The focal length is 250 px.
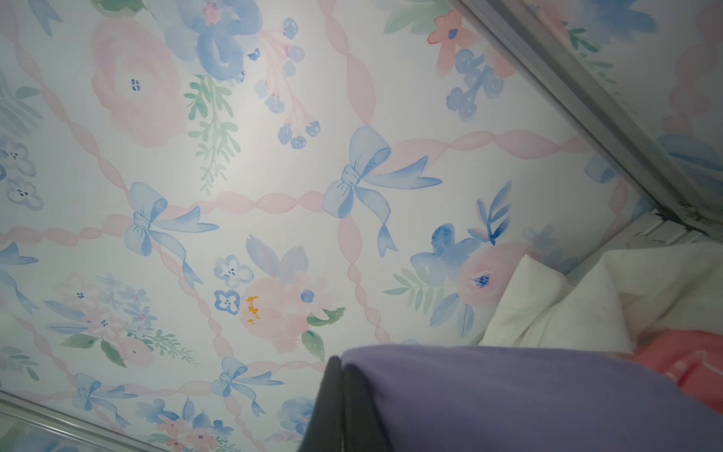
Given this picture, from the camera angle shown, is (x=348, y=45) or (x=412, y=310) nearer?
(x=348, y=45)

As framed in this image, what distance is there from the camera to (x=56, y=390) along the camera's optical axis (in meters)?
0.666

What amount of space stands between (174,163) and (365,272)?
0.364 metres

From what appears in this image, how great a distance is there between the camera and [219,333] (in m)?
0.555

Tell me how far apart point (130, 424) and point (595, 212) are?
46.28 inches

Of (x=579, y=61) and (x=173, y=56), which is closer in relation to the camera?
(x=579, y=61)

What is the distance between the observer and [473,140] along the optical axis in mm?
370

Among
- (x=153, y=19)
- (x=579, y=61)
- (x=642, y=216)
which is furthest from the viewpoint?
(x=642, y=216)

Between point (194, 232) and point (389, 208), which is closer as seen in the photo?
point (389, 208)

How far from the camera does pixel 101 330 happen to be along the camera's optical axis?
0.573m

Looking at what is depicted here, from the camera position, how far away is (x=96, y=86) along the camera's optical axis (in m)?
0.370

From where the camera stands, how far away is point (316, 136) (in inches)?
14.87

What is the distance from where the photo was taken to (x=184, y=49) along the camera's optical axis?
343 mm

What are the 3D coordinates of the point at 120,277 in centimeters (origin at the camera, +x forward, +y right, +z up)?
(51.0, -44.8, -9.7)

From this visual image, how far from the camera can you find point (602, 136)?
0.343 metres

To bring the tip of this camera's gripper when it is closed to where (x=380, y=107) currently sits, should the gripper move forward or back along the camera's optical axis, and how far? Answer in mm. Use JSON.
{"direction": "forward", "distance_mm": 263}

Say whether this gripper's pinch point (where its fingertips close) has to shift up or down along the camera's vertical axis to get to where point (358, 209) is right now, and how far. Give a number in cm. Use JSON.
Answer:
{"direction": "up", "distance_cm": 7.6}

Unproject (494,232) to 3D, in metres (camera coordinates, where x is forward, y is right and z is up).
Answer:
(0.429, 0.256, -0.011)

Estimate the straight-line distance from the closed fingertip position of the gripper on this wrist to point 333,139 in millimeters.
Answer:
332

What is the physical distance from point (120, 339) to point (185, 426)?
309 millimetres

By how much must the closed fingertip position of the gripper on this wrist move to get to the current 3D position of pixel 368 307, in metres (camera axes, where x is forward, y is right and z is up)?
(0.413, 0.049, -0.103)

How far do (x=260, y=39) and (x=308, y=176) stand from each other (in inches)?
7.01

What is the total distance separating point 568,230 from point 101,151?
77.3 centimetres

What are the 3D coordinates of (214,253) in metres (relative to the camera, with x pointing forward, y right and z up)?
(0.473, -0.240, -0.048)

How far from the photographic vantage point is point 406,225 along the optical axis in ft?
1.411

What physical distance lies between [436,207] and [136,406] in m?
0.890

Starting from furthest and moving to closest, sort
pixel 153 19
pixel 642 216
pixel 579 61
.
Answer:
pixel 642 216, pixel 153 19, pixel 579 61
